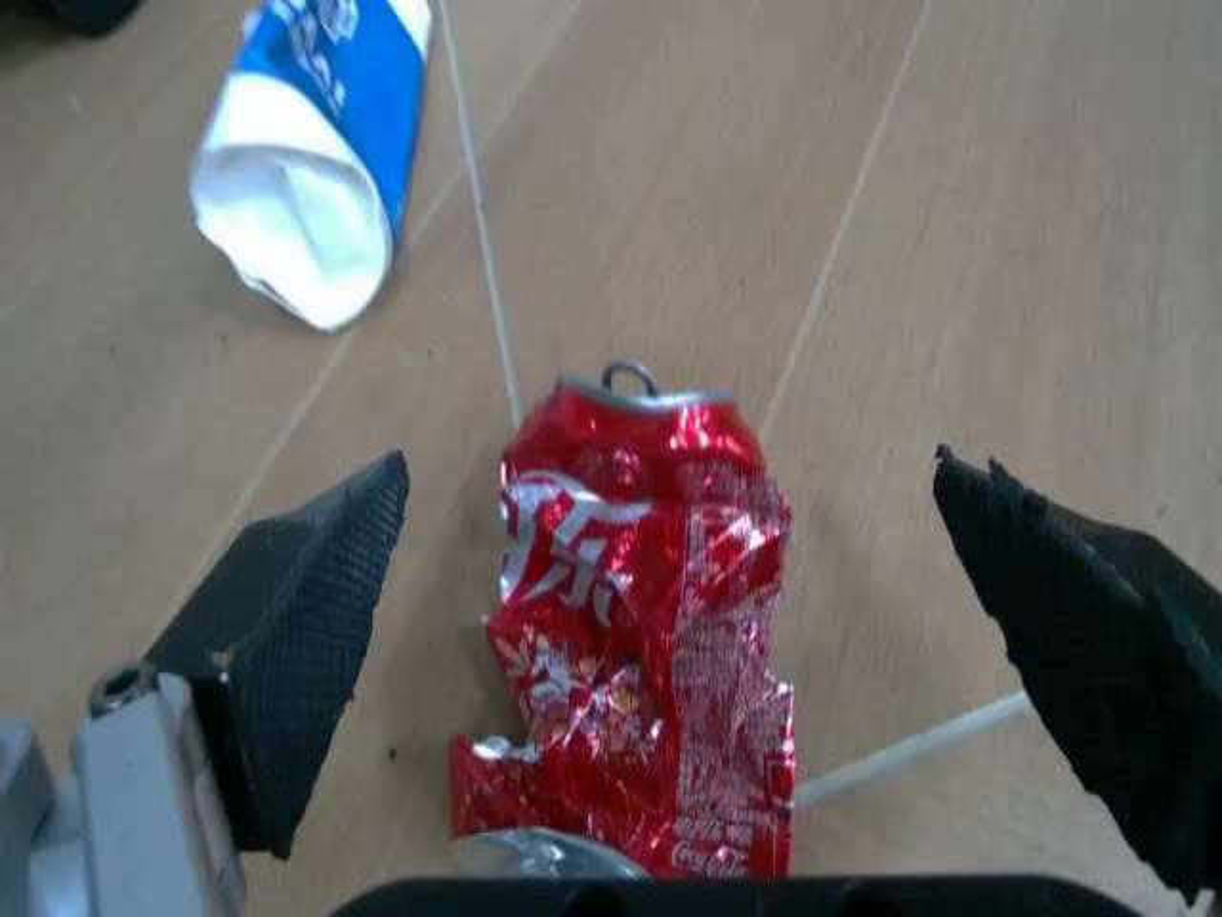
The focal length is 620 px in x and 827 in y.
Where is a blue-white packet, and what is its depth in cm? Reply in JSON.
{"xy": [316, 134], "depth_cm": 19.9}
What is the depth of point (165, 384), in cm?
23.1
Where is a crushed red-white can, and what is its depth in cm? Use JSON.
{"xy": [638, 652], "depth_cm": 15.7}
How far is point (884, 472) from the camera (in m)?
0.19
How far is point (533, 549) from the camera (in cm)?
17.1
